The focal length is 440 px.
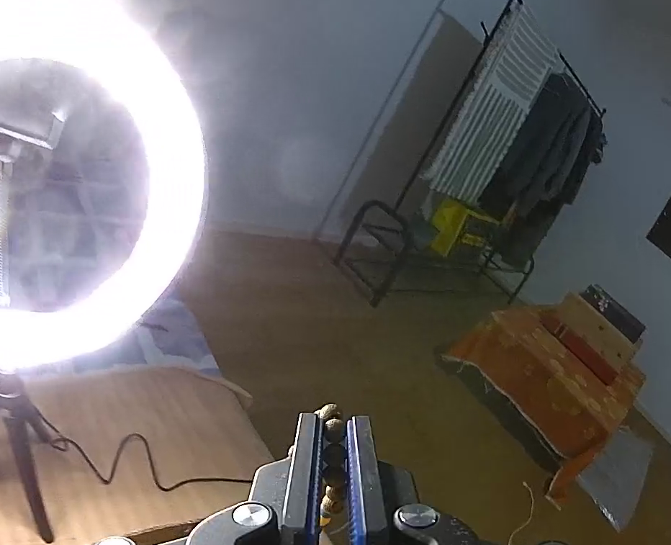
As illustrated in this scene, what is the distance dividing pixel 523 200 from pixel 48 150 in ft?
7.259

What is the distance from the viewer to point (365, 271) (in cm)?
219.6

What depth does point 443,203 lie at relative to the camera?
2.216 m

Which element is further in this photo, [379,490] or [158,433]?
[158,433]

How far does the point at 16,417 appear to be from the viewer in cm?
30.2

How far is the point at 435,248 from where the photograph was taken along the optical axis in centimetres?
218.1

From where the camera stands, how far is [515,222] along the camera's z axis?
2.408 metres

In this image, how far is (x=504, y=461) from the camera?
1363 mm

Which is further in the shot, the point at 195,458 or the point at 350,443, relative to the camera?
the point at 195,458

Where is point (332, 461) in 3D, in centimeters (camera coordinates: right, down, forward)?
(-0.1, 5.1, 11.3)

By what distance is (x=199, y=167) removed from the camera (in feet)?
0.850

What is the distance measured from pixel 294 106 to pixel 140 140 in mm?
1676

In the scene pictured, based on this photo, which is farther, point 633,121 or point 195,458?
point 633,121

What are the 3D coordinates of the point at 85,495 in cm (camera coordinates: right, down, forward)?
(-28.3, 24.4, 39.5)

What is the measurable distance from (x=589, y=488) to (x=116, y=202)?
1.862 metres

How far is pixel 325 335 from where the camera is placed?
1.567m

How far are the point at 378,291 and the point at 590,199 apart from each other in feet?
6.777

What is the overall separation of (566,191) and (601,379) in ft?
3.753

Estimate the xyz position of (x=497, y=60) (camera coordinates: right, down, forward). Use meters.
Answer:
(0.678, -0.913, 1.645)

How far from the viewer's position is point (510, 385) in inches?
60.94

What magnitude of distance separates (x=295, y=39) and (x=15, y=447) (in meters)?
1.684

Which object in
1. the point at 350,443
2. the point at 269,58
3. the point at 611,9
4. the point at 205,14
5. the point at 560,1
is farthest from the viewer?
the point at 611,9

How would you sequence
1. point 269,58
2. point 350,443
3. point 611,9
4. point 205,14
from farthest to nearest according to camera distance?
point 611,9, point 269,58, point 205,14, point 350,443
